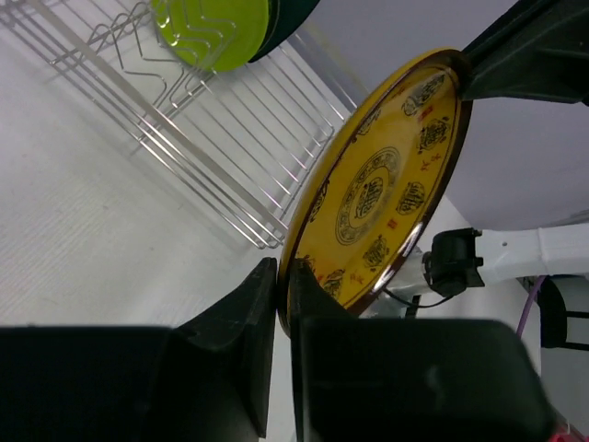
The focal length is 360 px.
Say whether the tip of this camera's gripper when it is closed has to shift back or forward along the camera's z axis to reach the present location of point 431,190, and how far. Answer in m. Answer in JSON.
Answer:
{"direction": "forward", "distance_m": 0.071}

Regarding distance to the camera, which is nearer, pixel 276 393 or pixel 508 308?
pixel 276 393

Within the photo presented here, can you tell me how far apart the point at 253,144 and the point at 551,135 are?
1.757 feet

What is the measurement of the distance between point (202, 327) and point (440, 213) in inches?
30.79

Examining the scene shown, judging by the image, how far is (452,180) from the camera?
30.69 inches

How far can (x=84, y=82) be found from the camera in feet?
1.296

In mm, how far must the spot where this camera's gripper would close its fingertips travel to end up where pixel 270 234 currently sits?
341

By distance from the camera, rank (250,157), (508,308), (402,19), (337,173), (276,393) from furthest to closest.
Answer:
(508,308) → (402,19) → (250,157) → (276,393) → (337,173)

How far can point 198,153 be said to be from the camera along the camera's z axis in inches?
15.45

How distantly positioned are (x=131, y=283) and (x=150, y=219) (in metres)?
0.073

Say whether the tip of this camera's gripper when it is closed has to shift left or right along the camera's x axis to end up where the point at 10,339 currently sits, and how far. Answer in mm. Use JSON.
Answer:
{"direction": "left", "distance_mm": 22}

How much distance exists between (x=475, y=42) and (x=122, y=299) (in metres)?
0.360

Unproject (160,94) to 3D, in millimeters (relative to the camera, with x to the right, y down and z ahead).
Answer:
(-172, -166, 450)

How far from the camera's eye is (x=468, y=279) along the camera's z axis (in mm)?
498

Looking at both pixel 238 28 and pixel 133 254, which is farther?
pixel 238 28

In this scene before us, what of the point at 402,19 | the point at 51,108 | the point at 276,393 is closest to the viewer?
the point at 51,108

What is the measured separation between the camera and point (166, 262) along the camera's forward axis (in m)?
0.397

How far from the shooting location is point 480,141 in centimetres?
69.6

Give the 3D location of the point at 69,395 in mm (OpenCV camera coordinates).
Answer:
(-20, 15, 31)

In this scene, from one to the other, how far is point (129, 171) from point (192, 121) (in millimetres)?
117

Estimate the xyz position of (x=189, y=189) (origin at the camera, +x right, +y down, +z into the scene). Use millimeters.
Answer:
(-132, -45, 440)

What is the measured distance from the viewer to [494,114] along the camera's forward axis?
25.64 inches

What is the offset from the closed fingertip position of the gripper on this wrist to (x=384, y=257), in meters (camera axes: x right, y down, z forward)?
(0.060, 0.003, 0.073)

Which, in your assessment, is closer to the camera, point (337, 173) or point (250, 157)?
point (337, 173)

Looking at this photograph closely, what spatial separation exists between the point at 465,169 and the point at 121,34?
662 millimetres

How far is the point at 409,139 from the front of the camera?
19.1 centimetres

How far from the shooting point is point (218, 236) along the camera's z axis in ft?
1.467
